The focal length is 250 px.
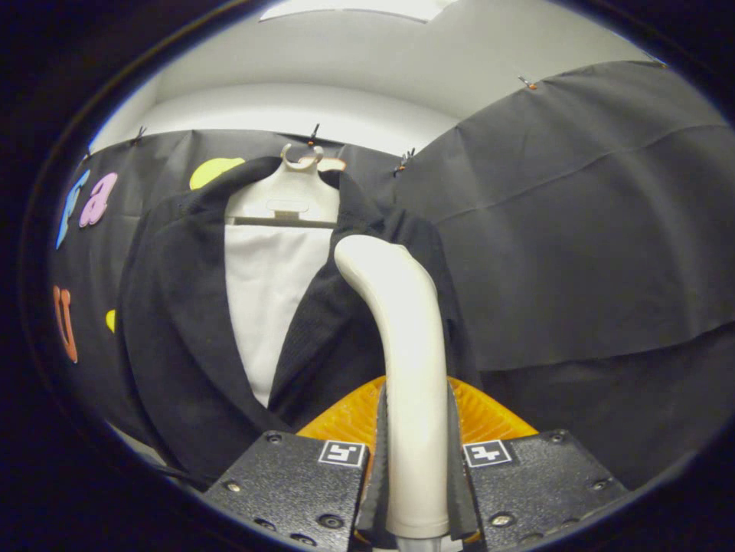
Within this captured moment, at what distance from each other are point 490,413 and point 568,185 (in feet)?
1.446

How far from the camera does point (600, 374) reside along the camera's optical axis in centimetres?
21.5

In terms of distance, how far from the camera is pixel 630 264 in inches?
7.69

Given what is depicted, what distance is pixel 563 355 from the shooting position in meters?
0.281

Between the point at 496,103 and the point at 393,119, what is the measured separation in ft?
2.865

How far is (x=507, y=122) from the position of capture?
1.345 feet

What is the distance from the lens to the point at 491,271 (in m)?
0.434

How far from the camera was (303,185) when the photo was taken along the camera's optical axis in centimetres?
27.5

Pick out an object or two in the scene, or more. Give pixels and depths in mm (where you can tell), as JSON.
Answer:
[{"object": "black cloth wall", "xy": [598, 215], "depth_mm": 246}, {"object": "pale hanger", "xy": [284, 195]}, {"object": "black jacket", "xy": [177, 322]}, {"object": "plain white wall", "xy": [383, 61]}, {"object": "garment steamer", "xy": [403, 345]}, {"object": "white shirt", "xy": [269, 307], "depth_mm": 197}]

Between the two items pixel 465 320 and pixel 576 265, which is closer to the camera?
pixel 576 265

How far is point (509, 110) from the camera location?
1.314ft

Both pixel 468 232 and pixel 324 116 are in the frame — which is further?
pixel 324 116

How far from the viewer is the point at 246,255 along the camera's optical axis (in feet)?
0.684

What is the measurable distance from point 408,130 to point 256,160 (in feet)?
3.991

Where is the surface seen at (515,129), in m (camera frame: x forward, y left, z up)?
(0.392, -0.313, 0.396)

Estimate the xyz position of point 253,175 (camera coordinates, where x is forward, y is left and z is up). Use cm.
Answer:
(25.5, 14.8, 13.7)

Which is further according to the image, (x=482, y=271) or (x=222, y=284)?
(x=482, y=271)

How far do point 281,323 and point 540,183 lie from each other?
485 mm
